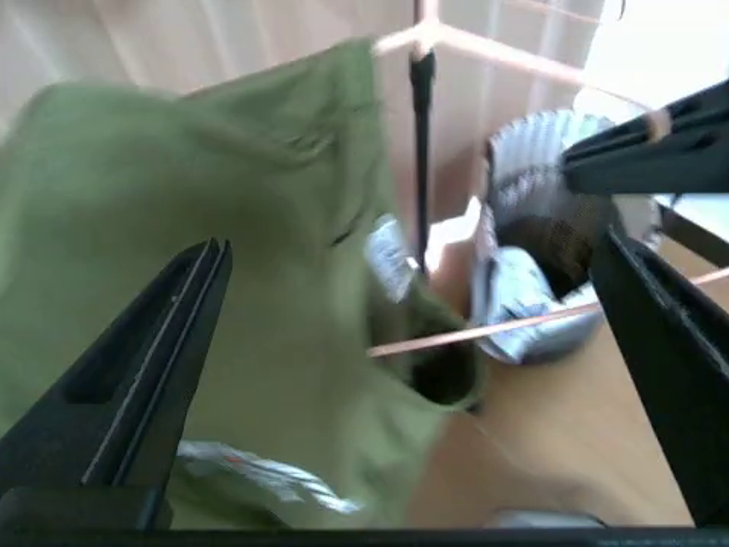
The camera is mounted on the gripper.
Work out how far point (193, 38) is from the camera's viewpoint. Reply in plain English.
Maybe 601 mm.
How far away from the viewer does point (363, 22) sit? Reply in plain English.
729 mm, roughly.
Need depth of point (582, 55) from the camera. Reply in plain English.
About 1165 mm from the camera.
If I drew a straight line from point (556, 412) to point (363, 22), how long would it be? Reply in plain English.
956 mm or so.
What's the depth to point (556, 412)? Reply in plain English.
About 1175 mm from the camera.
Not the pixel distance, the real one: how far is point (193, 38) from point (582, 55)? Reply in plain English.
roughly 950 mm
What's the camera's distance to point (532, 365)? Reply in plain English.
The camera is 1242 mm from point (532, 365).
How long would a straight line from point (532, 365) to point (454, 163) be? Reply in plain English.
That's roughly 545 mm.
